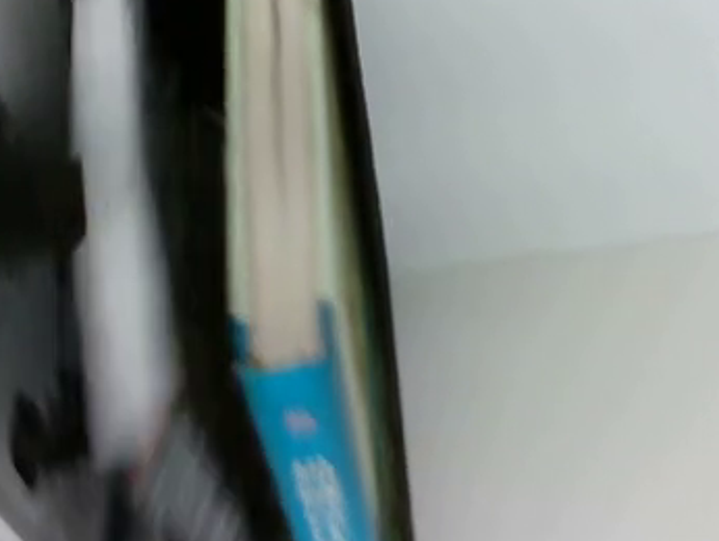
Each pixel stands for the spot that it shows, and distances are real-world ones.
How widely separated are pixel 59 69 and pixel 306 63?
0.453ft

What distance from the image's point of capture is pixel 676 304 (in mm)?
597

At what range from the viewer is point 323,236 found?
305mm

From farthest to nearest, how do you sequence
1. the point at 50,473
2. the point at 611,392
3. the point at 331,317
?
1. the point at 611,392
2. the point at 50,473
3. the point at 331,317

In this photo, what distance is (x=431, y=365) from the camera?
59.1cm

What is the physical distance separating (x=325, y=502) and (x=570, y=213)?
1.006ft

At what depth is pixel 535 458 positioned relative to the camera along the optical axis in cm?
55.6

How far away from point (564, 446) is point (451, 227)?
11.8 centimetres

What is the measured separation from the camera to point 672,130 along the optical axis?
562mm

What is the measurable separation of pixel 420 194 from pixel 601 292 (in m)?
0.101

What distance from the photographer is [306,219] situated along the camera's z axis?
30.9cm

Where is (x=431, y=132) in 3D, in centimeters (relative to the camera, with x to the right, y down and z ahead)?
(3.2, -6.1, 55.4)

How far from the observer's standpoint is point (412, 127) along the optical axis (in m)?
0.552

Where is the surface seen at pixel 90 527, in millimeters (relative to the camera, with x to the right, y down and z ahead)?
(-95, 91, 451)

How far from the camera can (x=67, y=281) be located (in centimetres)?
45.7

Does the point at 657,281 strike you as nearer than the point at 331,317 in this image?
No

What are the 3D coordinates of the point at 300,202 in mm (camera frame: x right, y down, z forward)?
(-15, -17, 313)

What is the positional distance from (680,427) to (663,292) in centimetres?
7.4

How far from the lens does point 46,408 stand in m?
0.426

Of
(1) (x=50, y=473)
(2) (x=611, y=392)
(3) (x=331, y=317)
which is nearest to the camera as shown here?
(3) (x=331, y=317)

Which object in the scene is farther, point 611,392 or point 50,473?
point 611,392

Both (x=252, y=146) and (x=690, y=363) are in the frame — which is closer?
(x=252, y=146)
